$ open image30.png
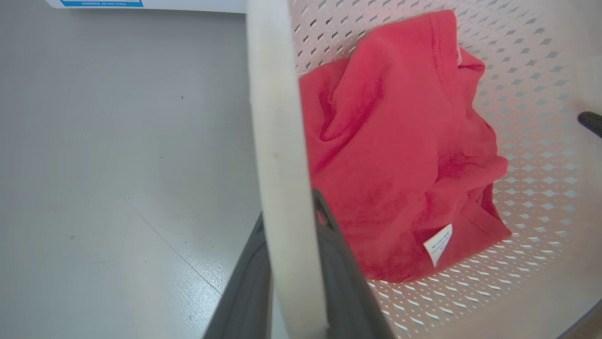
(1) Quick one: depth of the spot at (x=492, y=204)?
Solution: 7.5in
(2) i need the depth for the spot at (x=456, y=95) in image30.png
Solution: 6.9in
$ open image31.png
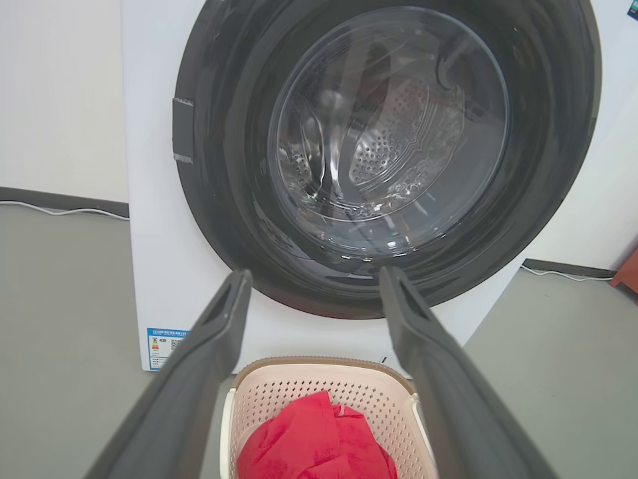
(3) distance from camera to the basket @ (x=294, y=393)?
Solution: 19.3in
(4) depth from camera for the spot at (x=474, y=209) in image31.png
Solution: 16.8in
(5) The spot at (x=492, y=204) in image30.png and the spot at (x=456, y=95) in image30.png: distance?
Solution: 3.9in
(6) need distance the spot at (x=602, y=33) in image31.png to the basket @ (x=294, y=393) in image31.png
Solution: 23.7in
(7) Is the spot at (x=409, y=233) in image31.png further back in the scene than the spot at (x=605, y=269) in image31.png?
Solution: no
